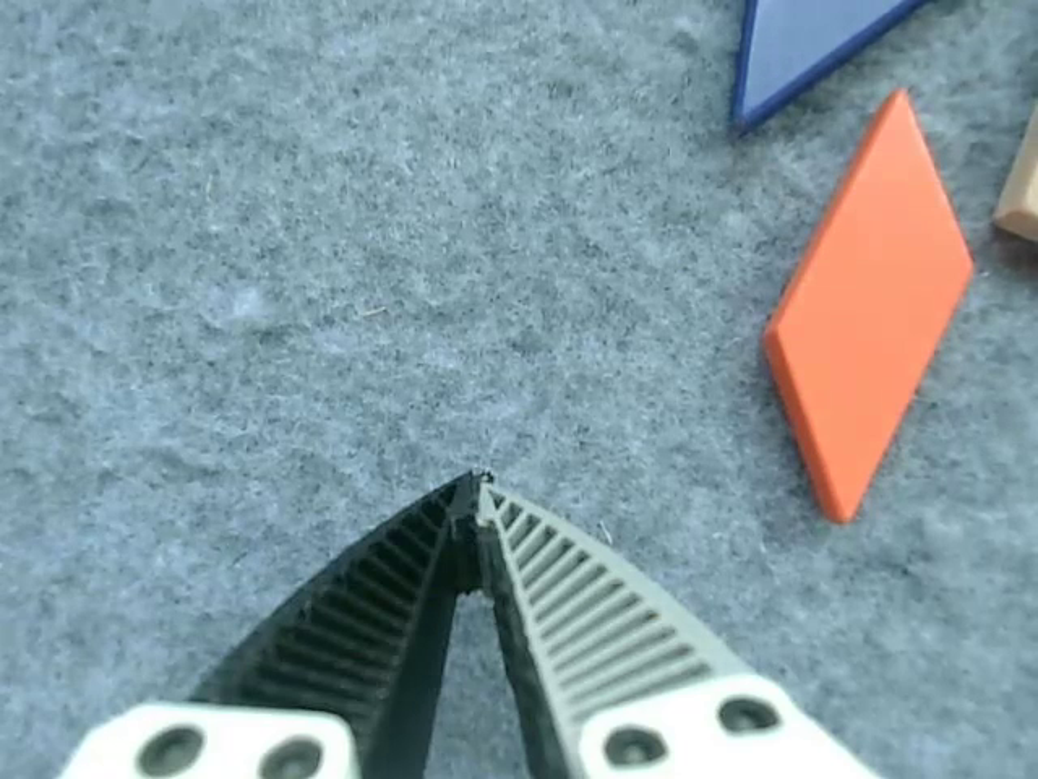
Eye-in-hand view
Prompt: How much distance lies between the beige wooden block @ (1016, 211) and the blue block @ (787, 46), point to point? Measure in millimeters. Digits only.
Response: 47

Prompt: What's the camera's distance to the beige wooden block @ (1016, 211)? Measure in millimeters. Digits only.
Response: 123

